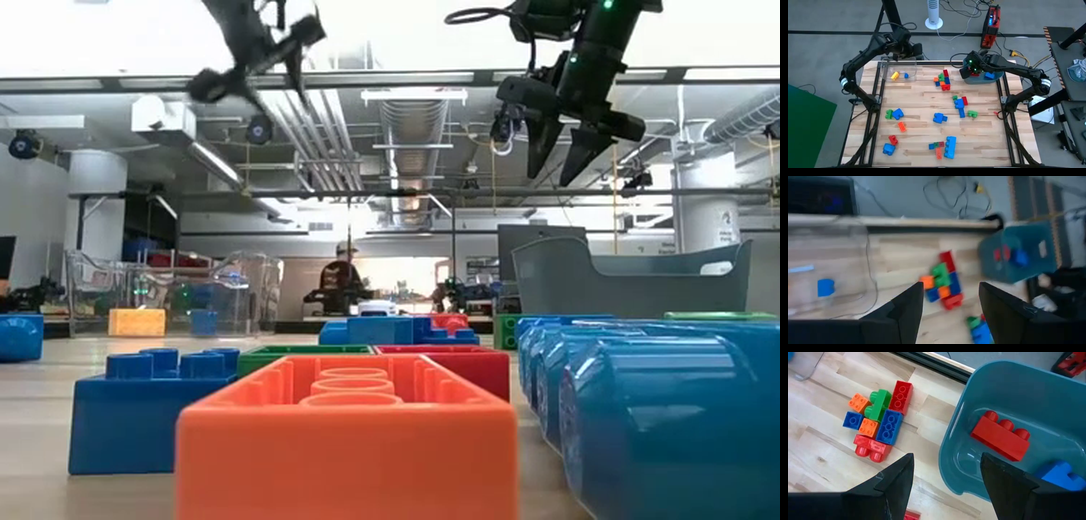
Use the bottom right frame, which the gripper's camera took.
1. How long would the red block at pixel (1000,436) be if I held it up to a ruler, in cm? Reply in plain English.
I make the red block at pixel (1000,436) about 9.7 cm.
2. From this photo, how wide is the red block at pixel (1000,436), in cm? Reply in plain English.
I'd estimate 5.9 cm.
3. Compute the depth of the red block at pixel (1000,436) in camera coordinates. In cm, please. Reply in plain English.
26.4 cm.
